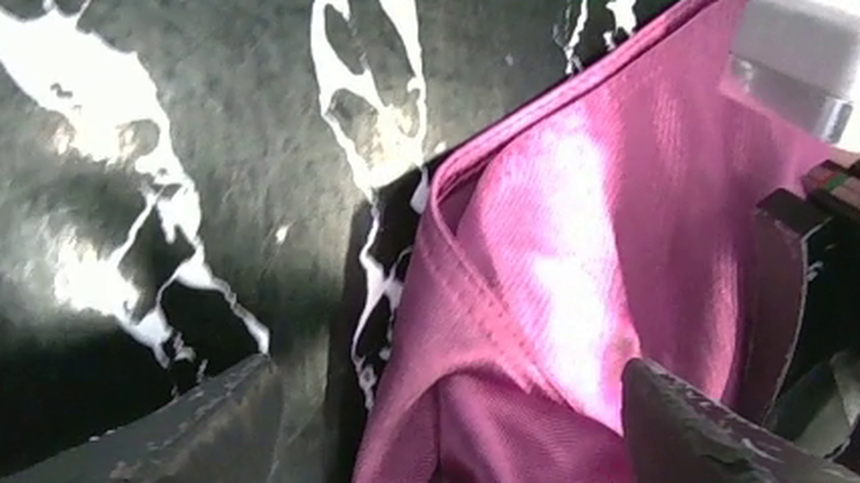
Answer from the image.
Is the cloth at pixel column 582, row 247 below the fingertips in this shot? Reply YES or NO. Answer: NO
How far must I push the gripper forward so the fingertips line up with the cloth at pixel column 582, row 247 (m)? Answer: about 0.048 meters
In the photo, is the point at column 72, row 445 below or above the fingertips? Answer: below
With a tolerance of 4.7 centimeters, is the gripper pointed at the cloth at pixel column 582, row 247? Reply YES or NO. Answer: YES
